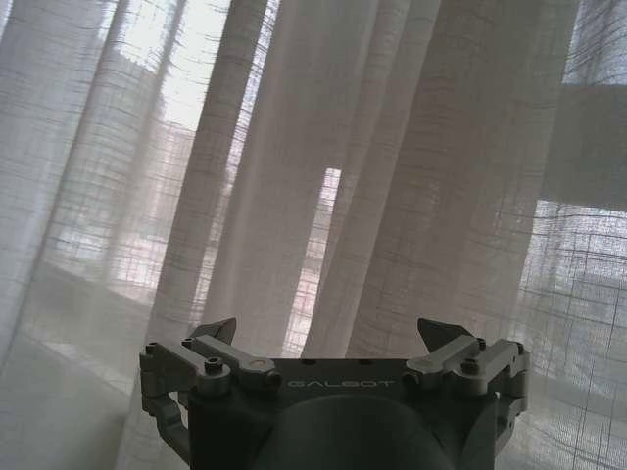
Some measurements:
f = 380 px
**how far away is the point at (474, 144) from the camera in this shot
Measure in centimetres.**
28.3 cm

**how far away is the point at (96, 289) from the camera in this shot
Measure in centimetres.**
43.6 cm

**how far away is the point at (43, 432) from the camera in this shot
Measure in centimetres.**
41.6 cm

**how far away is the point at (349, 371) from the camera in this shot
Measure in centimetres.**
12.5 cm

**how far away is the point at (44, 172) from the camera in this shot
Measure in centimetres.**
51.9 cm

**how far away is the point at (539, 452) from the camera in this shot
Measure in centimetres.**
24.4 cm

